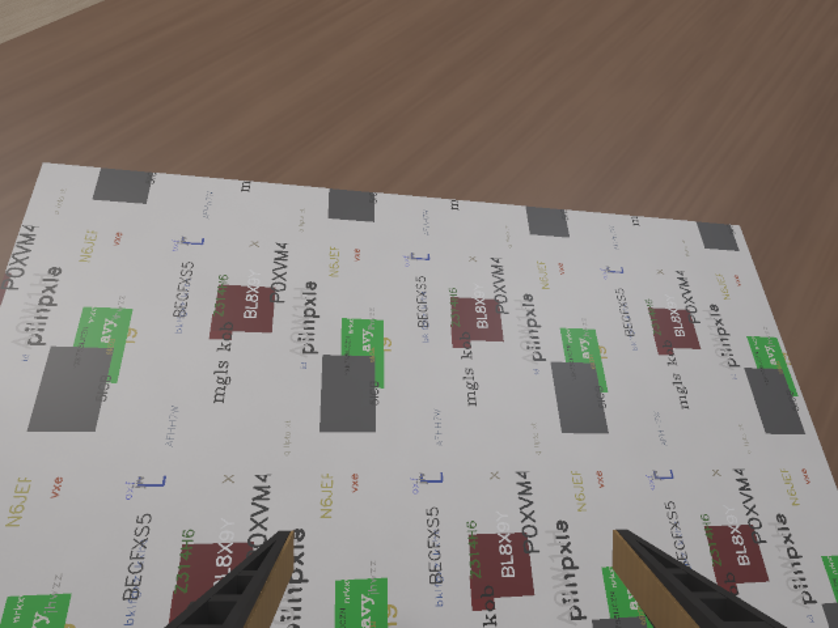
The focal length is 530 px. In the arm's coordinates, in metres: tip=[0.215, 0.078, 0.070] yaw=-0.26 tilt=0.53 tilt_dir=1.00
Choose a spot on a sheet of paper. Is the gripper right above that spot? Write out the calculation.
Sheet of paper: pixel (390, 408)
Where the gripper would land: (413, 556)
Offset right in the image ~ -0.008 m
Offset up in the image ~ 0.045 m
Image right, in the arm's axes = (cos(yaw), sin(yaw)) = (cos(-0.26), sin(-0.26)) = (0.966, -0.257)
Image up, in the arm's axes = (-sin(yaw), cos(yaw)) = (0.257, 0.966)
Move = offset right * image right + offset up * image up = -0.008 * (0.966, -0.257) + 0.045 * (0.257, 0.966) = (0.004, 0.046) m
Target = tip + move = (0.215, 0.078) + (0.004, 0.046) = (0.219, 0.124) m
Length of the move = sqrt(0.004**2 + 0.046**2) = 0.046 m
Lined up (within 0.02 m)? 0.046 >= 0.02, so no
